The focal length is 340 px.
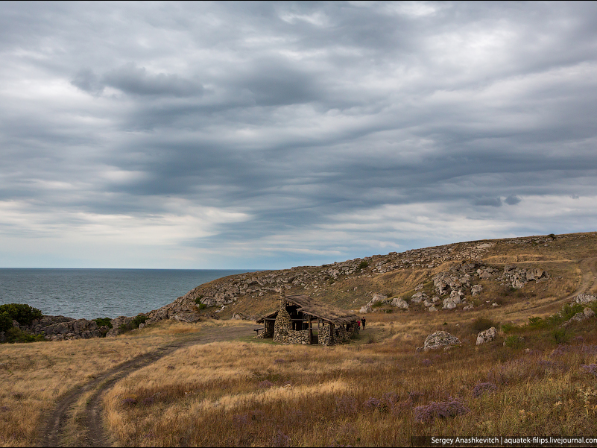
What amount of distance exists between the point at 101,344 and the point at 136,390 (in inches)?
965

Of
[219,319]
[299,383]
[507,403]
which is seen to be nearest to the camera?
[507,403]

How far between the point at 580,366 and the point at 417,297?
50881mm

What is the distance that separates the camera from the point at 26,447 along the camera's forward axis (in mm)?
9349

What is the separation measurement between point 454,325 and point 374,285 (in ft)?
129

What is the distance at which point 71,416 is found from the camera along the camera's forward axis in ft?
45.3

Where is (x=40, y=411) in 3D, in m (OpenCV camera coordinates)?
(-10.07, 7.35, 13.03)

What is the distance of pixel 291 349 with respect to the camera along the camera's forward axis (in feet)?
120

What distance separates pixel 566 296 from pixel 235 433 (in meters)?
45.9

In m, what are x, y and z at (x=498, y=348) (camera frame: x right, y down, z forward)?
(13.05, 8.15, 22.57)

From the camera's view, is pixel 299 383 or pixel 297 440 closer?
pixel 297 440

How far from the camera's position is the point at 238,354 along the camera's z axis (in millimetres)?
32250

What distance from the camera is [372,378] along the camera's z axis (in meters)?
18.0

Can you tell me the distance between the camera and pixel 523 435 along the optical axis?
758cm

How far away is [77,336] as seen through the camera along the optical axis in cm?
5256

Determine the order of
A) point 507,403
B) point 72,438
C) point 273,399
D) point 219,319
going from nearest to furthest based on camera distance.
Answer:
1. point 507,403
2. point 72,438
3. point 273,399
4. point 219,319

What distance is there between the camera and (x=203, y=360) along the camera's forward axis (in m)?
29.3

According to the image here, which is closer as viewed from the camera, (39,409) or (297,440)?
(297,440)

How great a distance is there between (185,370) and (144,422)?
13.1 meters

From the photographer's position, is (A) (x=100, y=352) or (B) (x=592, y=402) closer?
(B) (x=592, y=402)

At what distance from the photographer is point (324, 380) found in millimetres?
19141

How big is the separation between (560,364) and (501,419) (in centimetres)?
605

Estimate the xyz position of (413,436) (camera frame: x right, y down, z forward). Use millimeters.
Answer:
(2774, 5163, 8333)
